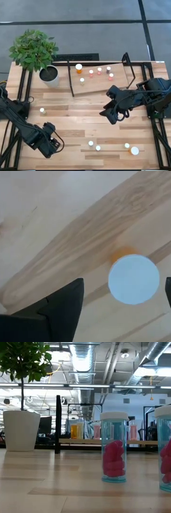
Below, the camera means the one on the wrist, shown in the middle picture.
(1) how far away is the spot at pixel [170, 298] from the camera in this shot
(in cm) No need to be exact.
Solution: About 9 centimetres.
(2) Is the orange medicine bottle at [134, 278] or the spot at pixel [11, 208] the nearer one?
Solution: The orange medicine bottle at [134, 278].
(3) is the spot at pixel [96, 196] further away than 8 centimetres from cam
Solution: Yes.
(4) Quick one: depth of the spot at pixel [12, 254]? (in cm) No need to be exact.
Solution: About 21 centimetres.
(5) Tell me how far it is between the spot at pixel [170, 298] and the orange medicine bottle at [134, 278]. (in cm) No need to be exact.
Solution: About 4 centimetres.
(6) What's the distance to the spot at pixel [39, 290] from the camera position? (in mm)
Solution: About 214 millimetres.
